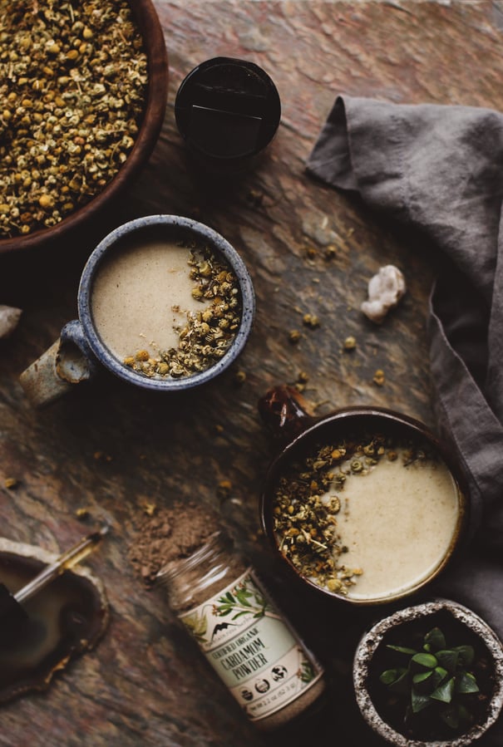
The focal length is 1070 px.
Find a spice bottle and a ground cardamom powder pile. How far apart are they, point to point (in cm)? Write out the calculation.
Spice bottle: pixel (243, 635), depth ≈ 51.8 cm
Ground cardamom powder pile: pixel (170, 537), depth ≈ 55.6 cm
Gap in the image plane ≈ 5.7 cm
Depth gap = 55.6 − 51.8 = 3.8 cm
Distance = √(gap in the image plane² + depth gap²) = √(5.7² + 3.8²) = 6.9 cm
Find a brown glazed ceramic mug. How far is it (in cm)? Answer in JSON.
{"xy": [360, 499], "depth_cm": 51.4}
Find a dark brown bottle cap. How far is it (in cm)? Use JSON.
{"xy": [227, 109], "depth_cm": 50.5}
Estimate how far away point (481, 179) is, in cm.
53.7
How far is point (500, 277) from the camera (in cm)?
52.2
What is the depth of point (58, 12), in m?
0.516
